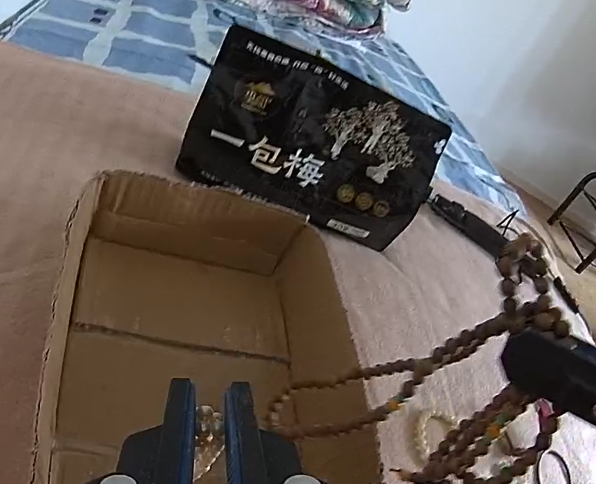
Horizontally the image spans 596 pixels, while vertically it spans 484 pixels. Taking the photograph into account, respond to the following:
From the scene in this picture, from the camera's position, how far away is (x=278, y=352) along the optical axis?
0.330 meters

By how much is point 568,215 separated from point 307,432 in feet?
8.133

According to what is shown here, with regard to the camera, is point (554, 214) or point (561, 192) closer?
point (554, 214)

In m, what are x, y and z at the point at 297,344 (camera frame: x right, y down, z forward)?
(0.000, 0.072, 0.332)

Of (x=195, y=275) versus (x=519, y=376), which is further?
(x=195, y=275)

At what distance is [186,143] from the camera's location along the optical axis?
41.3 centimetres

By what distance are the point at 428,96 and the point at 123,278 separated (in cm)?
111.5

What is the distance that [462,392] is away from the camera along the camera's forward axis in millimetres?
409

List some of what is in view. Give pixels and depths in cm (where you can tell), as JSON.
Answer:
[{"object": "black printed bag", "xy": [313, 159], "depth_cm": 43.8}, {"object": "dark bangle", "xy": [554, 474]}, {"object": "open cardboard box", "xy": [83, 282]}, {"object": "cream bead bracelet", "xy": [432, 428]}]

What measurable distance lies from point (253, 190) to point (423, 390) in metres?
0.236

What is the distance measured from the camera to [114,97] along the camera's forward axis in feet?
1.551

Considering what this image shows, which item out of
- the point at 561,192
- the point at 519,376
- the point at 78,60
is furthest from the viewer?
the point at 561,192

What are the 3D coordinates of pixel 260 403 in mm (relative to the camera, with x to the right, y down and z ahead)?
(-22, 105, 297)

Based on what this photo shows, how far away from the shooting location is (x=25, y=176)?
335 millimetres

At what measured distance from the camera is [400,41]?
1668 mm

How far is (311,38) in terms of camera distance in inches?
42.32

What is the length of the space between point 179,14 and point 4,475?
851 millimetres

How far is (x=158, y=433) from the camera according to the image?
9.2 centimetres
